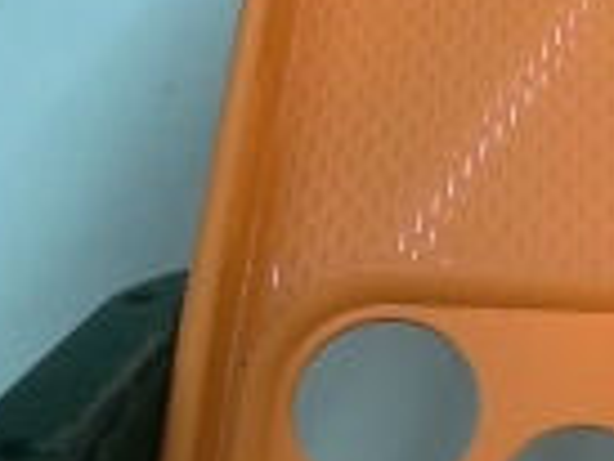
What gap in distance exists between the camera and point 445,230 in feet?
0.29

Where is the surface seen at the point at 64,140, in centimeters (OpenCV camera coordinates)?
(-4.6, -1.7, 20.6)

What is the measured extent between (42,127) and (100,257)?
3.1 centimetres

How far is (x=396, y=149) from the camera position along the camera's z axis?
9.2 centimetres

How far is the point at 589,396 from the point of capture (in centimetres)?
8.0

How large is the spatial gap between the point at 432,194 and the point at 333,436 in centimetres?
9.5

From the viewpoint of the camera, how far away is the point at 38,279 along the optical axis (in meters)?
0.20

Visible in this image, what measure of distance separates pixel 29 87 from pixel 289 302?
0.14 m

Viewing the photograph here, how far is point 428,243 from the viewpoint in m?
0.09

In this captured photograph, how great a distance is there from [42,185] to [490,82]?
12.8 cm

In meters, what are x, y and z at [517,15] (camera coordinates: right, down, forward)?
(0.022, -0.022, 0.098)

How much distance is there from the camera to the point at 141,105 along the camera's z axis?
0.679 ft

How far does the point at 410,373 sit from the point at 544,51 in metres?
0.09

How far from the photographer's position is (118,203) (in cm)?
19.9

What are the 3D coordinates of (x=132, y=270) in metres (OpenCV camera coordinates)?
(-0.031, 0.008, 0.193)

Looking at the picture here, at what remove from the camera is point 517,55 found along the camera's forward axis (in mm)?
96

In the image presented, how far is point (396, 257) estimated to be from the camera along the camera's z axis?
88 mm

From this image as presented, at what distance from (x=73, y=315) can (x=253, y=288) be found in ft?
0.36
